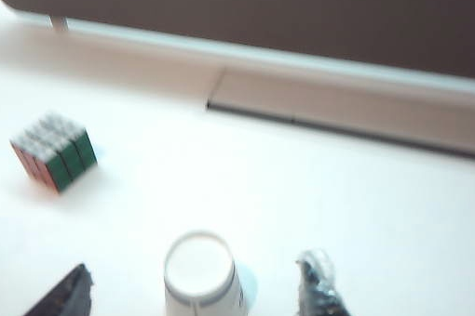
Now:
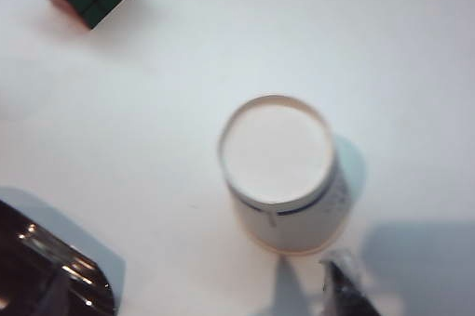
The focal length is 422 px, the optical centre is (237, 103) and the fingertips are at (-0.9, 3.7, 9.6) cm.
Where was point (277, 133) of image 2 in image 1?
[201, 253]
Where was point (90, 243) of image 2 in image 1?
out of view
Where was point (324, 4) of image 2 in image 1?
[230, 176]
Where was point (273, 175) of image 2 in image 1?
[197, 278]
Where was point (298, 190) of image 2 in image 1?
[212, 285]
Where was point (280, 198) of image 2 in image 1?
[201, 291]
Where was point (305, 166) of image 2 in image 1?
[217, 271]
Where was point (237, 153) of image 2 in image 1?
[176, 266]
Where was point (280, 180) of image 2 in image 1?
[202, 281]
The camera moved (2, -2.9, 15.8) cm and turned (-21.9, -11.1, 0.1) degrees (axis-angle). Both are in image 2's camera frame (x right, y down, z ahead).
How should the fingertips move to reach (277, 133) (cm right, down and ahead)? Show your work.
Match in image 1: (201, 253)
Lens distortion: small
Corrected for the turn = (201, 253) rotated by (21.9, 11.1, -0.1) degrees = (284, 85)
Shift in y = 85 - 133 = -48 px
Pixels from centre = 85 - 103 = -18 px
Depth = (focal length · move down - pixels from centre · move ahead) / shift = (422 · (-2.9) - (-18) · 15.8) / (-48) = (-1223.8 - (-284.4)) / (-48) = -939.4 / (-48) = 19.6 cm
Right of the camera = (x - centre x) · depth / focal length = (277 - 237) · 19.6 / 422 = 1.9 cm
Down from the camera = (y - centre y) · depth / focal length = (133 - 103) · 19.6 / 422 = 1.4 cm
Offset = (right, down, depth) - fingertips = (1.9, 1.4, 19.6) - (-0.9, 3.7, 9.6) = (2.8, -2.3, 10.0) cm
Is that point where the fingertips would close? no
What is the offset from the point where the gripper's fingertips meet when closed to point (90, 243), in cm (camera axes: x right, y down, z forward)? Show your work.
Match in image 1: out of view, so can't triangulate
Depth by eye ≈ 27.4 cm
Right of the camera = (x - centre x) · depth / focal length = (90 - 237) · 27.4 / 422 = -9.5 cm
Down from the camera = (y - centre y) · depth / focal length = (243 - 103) · 27.4 / 422 = 9.1 cm
Offset = (right, down, depth) - fingertips = (-9.5, 9.1, 27.4) - (-0.9, 3.7, 9.6) = (-8.6, 5.4, 17.8) cm
Is that point where the fingertips would close? no
